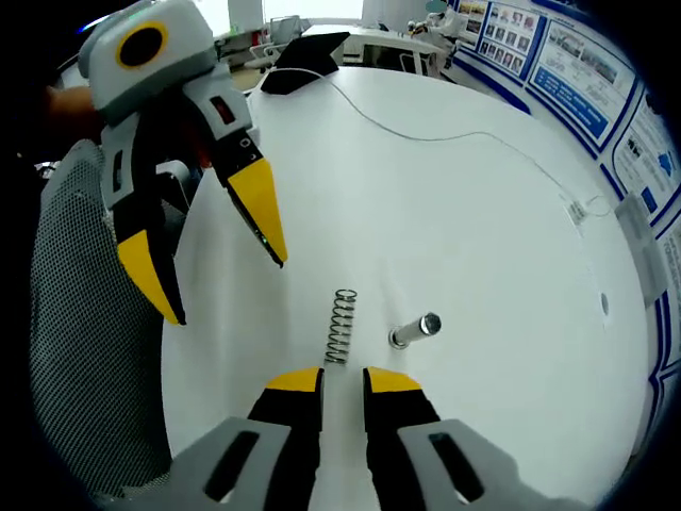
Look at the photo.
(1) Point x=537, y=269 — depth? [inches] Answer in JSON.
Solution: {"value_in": 7.3}
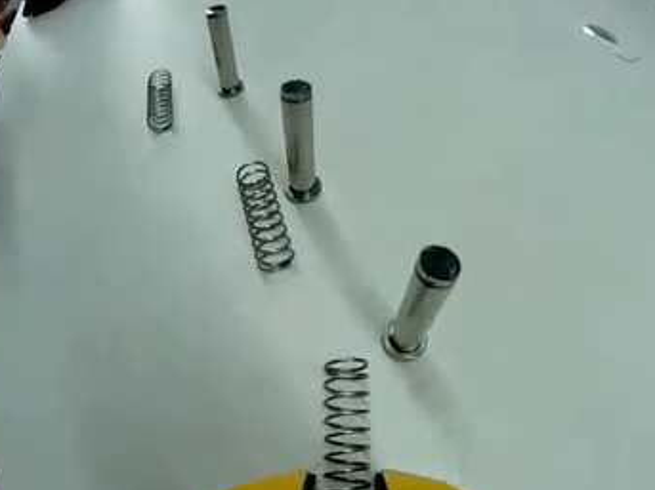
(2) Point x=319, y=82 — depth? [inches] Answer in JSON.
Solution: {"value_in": 9.2}
